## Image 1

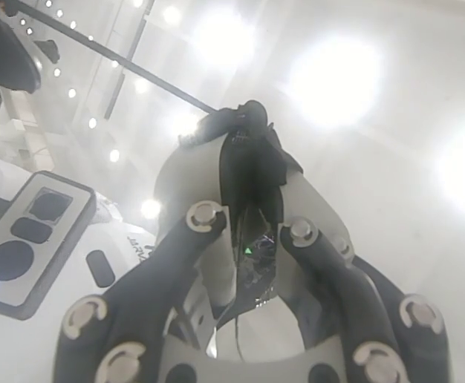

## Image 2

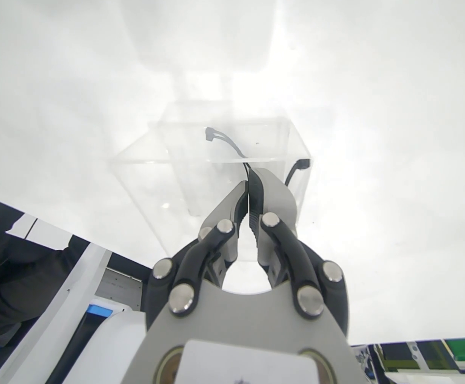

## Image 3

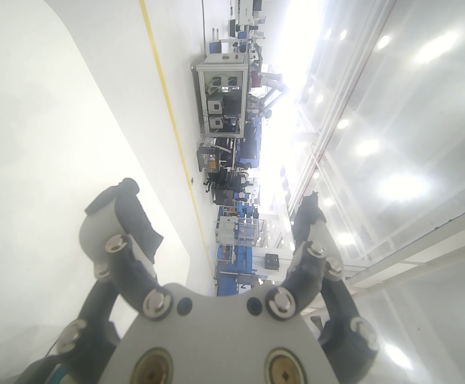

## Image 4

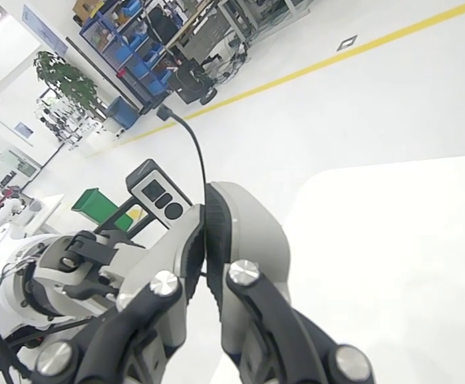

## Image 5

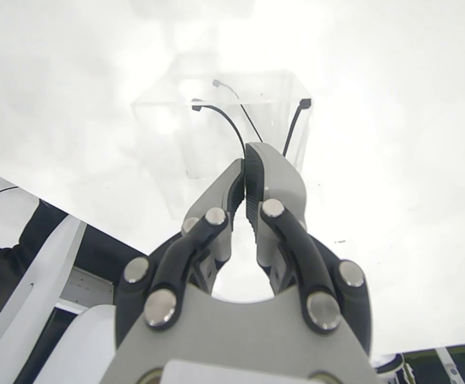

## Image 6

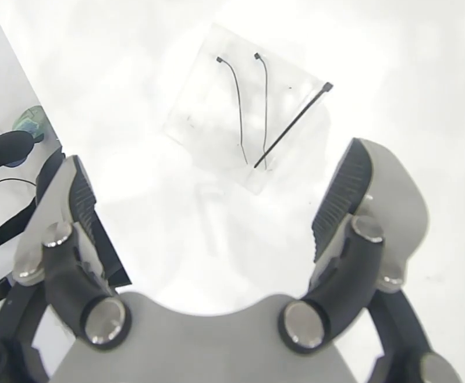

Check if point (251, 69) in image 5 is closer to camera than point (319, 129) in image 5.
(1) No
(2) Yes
2
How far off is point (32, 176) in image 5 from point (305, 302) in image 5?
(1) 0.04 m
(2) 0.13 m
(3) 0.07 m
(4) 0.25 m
4
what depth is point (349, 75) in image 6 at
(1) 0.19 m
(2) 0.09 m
1
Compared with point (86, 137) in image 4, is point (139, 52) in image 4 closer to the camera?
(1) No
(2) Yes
2
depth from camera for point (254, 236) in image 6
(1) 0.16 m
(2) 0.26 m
2
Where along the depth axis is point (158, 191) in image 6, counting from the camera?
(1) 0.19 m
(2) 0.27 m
2
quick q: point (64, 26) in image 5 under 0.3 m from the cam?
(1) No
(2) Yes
2
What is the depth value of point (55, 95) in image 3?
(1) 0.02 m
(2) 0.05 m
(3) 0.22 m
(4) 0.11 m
3
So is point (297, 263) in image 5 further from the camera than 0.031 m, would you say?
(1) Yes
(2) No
1
